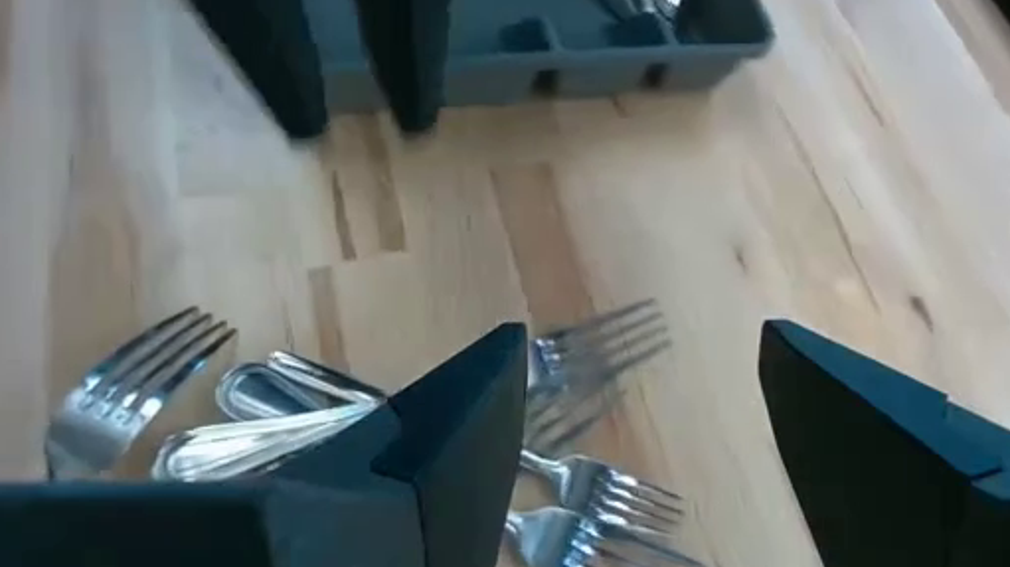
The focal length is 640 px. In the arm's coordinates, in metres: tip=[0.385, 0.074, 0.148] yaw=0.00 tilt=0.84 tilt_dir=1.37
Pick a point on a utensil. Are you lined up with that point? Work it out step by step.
Utensil: pixel (597, 490)
Spot straight below the gripper: (531, 468)
Offset right in the picture ~ 0.027 m
Offset up in the picture ~ -0.008 m
Picture right, in the arm's axes = (cos(yaw), sin(yaw)) = (cos(0.00), sin(0.00)) = (1.000, 0.000)
Picture up, in the arm's axes = (-sin(yaw), cos(yaw)) = (0.000, 1.000)
Move = offset right * picture right + offset up * picture up = 0.027 * (1.000, 0.000) + (-0.008) * (0.000, 1.000) = (0.027, -0.008) m
Target = tip + move = (0.385, 0.074) + (0.027, -0.008) = (0.412, 0.066) m
Length of the move = sqrt(0.027**2 + (-0.008)**2) = 0.028 m
Lined up (within 0.02 m)? 0.028 >= 0.02, so no
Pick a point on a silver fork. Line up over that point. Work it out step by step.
Silver fork: pixel (109, 407)
Spot straight below the gripper: (531, 468)
Offset right in the picture ~ -0.154 m
Offset up in the picture ~ 0.015 m
Picture right, in the arm's axes = (cos(yaw), sin(yaw)) = (cos(0.00), sin(0.00)) = (1.000, 0.000)
Picture up, in the arm's axes = (-sin(yaw), cos(yaw)) = (0.000, 1.000)
Move = offset right * picture right + offset up * picture up = -0.154 * (1.000, 0.000) + 0.015 * (0.000, 1.000) = (-0.154, 0.015) m
Target = tip + move = (0.385, 0.074) + (-0.154, 0.015) = (0.231, 0.089) m
Length of the move = sqrt((-0.154)**2 + 0.015**2) = 0.155 m
Lined up already (within 0.02 m)? 0.155 >= 0.02, so no
